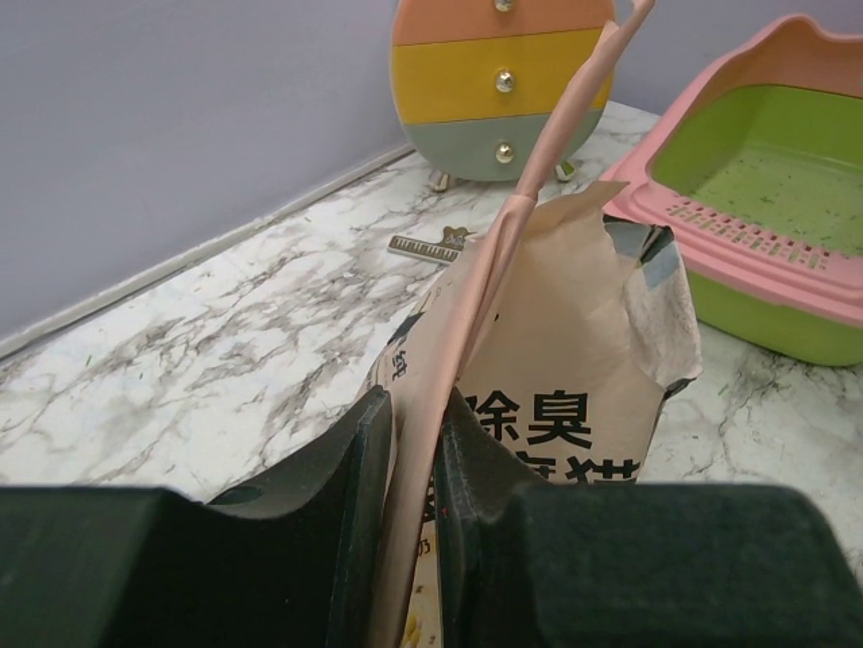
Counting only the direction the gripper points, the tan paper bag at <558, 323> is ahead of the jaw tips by 1.0 in.
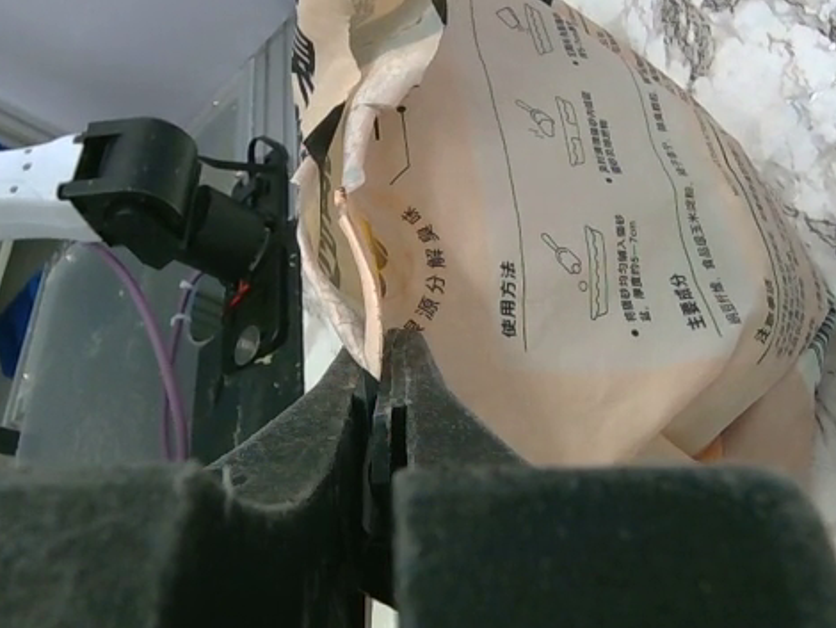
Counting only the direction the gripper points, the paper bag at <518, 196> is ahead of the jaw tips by 1.6 in.
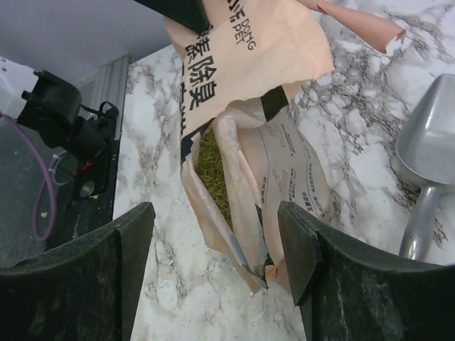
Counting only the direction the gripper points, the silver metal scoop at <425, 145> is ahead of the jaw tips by 5.0 in.
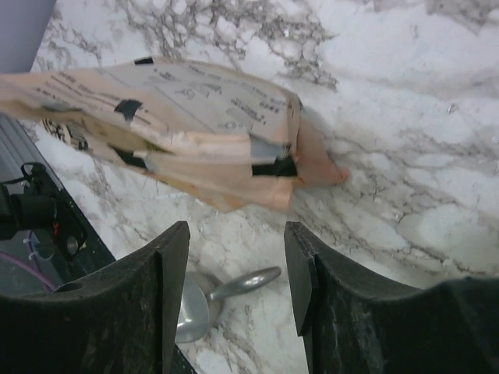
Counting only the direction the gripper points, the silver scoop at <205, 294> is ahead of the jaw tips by 1.8 in.
